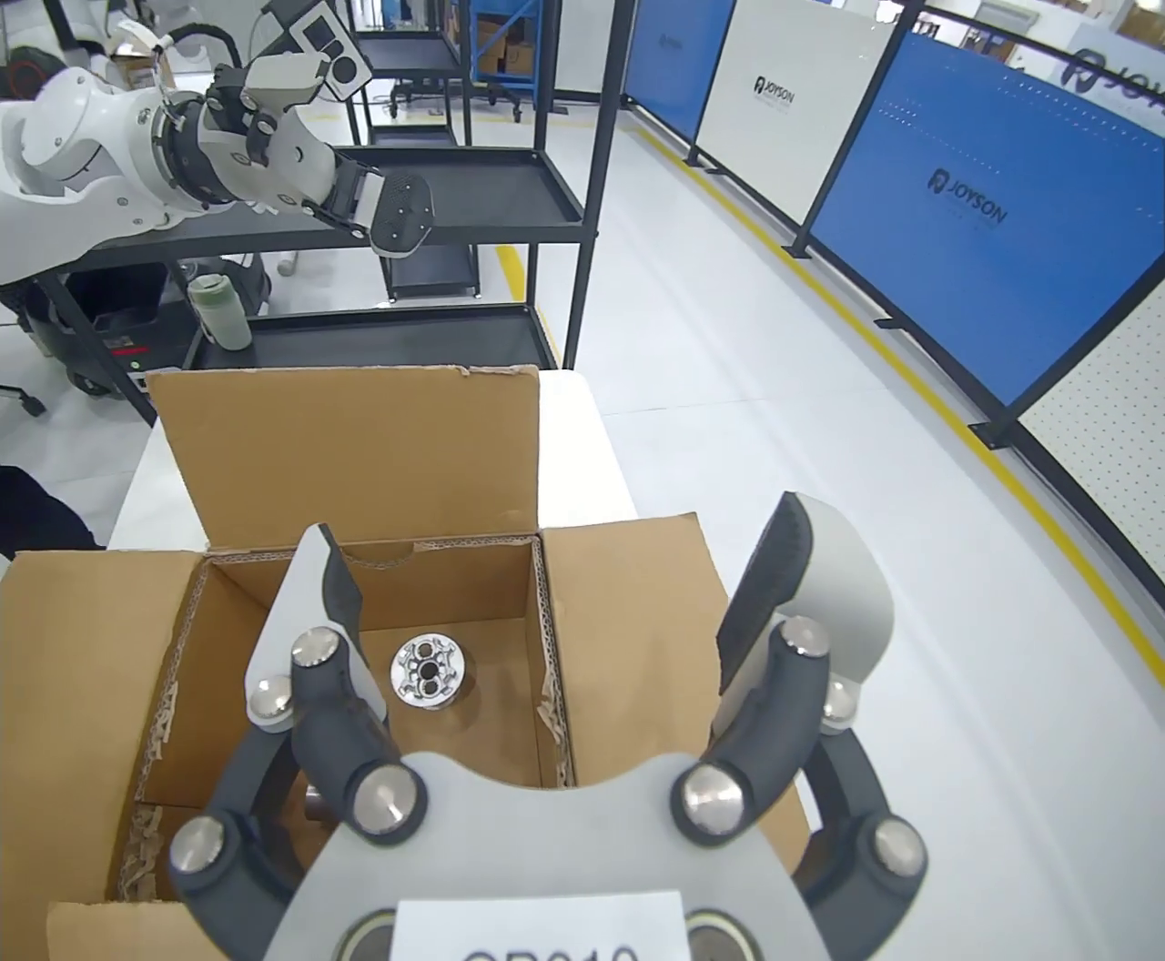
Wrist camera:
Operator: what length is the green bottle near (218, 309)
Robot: approximately 164 mm
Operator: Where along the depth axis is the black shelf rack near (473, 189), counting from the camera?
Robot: approximately 739 mm
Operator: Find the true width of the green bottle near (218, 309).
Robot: approximately 89 mm
